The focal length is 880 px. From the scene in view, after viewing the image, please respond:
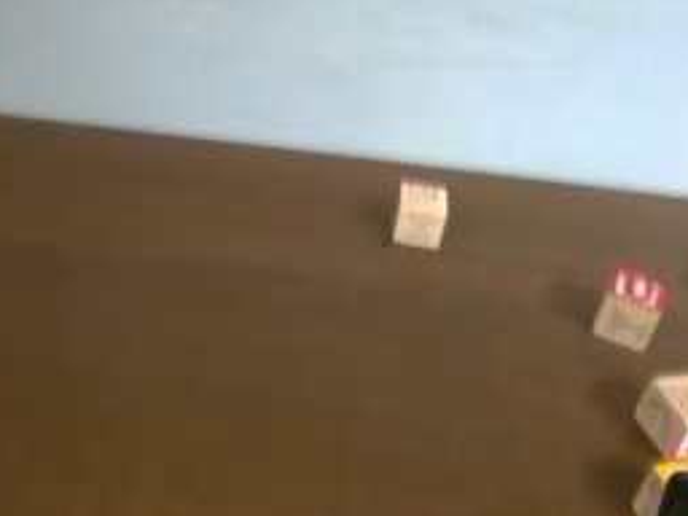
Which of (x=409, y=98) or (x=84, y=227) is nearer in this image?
(x=84, y=227)

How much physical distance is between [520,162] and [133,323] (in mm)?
336

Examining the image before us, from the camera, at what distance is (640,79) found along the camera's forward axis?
63.3cm

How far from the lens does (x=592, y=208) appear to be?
64.9cm

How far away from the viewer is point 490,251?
0.586 m

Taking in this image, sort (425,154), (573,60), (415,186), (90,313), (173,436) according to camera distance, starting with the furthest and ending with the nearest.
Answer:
1. (425,154)
2. (573,60)
3. (415,186)
4. (90,313)
5. (173,436)

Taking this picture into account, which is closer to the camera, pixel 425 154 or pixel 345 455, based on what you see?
pixel 345 455

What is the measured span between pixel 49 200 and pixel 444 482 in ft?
1.021

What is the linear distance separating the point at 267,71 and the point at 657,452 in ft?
1.166

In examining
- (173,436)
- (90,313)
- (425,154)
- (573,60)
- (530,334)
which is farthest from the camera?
(425,154)

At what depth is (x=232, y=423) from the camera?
0.434 meters

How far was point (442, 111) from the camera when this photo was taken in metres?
0.650

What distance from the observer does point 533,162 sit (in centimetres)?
67.6

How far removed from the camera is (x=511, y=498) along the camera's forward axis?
16.82 inches

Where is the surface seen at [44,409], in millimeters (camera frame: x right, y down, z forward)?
(-148, 75, 419)

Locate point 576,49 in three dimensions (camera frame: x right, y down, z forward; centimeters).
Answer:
(15.8, -14.4, 62.0)

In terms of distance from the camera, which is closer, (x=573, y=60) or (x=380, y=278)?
(x=380, y=278)

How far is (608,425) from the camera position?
476mm

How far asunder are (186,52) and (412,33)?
0.529 ft

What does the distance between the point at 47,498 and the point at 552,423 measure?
25.5cm

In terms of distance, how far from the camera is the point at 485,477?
0.435m

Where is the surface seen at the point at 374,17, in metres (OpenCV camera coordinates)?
(0.020, -0.167, 0.605)

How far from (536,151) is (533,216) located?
0.215ft
